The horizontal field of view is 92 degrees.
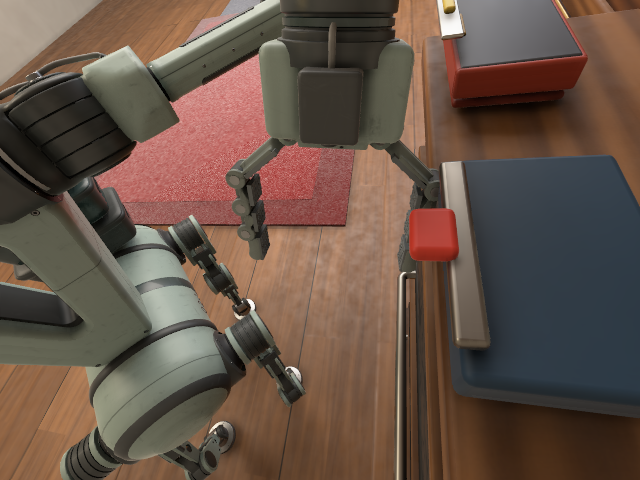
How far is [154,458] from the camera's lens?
1.05 metres

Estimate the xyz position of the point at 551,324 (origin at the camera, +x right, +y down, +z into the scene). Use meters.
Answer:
(0.097, 0.035, 0.130)

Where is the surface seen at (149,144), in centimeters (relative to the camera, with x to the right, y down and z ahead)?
(-114.3, -64.0, 208.6)

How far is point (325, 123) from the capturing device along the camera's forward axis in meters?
0.16

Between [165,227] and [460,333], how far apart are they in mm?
1763

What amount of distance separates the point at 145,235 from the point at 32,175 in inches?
19.04

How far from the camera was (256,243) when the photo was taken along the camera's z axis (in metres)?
0.26

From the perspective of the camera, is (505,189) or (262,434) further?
(262,434)

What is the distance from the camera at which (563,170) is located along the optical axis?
0.17 metres

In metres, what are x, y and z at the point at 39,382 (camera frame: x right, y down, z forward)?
(-1.164, 0.591, 1.291)

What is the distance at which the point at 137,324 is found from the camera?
56.4 cm

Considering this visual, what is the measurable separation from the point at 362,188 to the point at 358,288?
536 millimetres

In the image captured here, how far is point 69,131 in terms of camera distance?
33.4 centimetres

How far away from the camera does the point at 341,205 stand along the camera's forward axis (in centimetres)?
147.7

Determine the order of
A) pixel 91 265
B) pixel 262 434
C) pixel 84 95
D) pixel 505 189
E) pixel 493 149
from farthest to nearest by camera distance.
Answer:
pixel 262 434 → pixel 91 265 → pixel 84 95 → pixel 493 149 → pixel 505 189

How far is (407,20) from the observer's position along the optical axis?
238.5 centimetres

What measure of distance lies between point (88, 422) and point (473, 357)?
1.52 meters

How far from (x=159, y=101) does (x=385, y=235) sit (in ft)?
3.65

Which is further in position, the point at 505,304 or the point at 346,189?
the point at 346,189

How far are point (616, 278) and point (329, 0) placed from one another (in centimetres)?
17.8

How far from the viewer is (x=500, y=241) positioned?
0.15 metres

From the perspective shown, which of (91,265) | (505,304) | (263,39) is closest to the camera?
(505,304)

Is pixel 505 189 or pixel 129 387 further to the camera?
pixel 129 387
